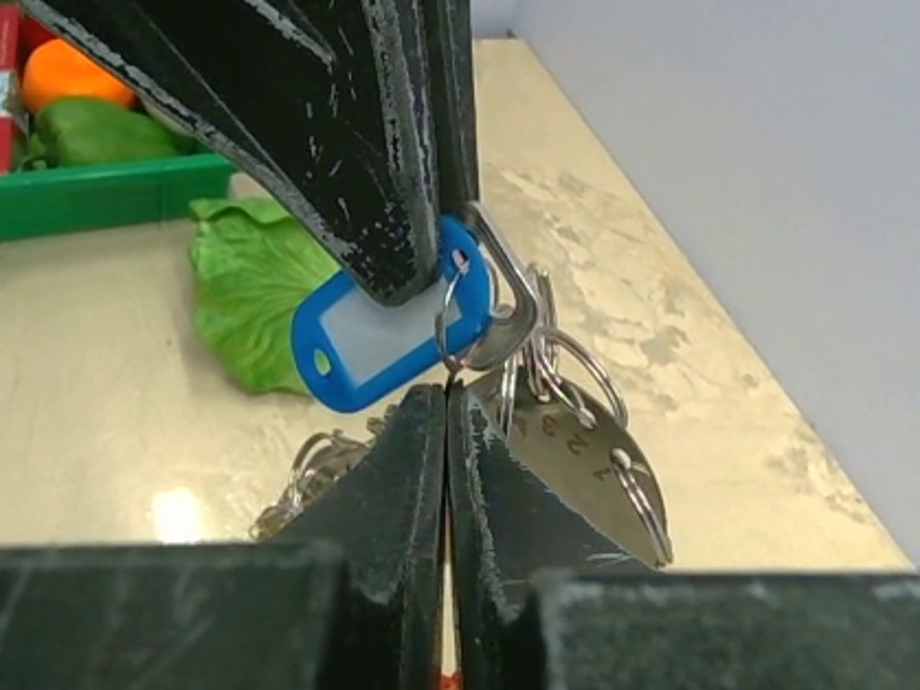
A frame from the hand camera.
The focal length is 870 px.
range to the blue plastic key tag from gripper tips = 2 centimeters
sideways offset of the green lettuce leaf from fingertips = 11 centimeters left
